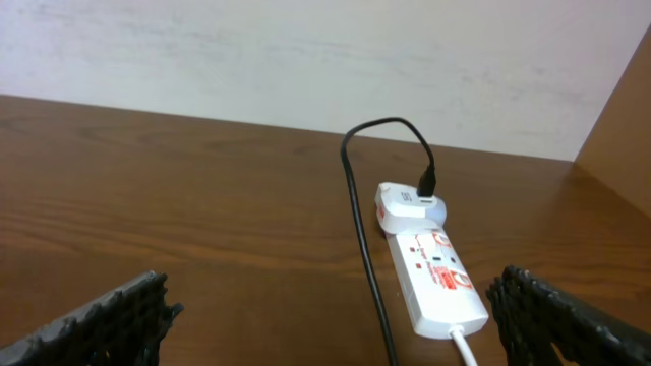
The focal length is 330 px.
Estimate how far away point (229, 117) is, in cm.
59.2
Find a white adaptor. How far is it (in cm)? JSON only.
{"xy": [446, 308], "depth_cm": 27.3}
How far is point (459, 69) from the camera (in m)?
0.563
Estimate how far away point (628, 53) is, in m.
0.556
